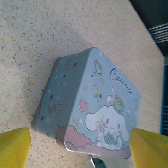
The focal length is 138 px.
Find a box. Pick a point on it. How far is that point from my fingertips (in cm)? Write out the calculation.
Where the fingertips would meet: pixel (79, 135), depth: about 9.3 cm
Box: pixel (106, 102), depth: about 19.3 cm
Ahead = object depth - fingertip depth = 19.3 - 9.3 = 10.0 cm
Right of the fingertips: about 3.9 cm
Down from the fingertips: about -0.9 cm
Total distance = sqrt(ahead^2 + right^2 + down^2) = sqrt(10.0^2 + 3.9^2 + (-0.9)^2) = 10.8 cm
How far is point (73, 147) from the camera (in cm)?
14.8
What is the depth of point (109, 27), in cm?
34.5
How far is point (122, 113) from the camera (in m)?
0.227
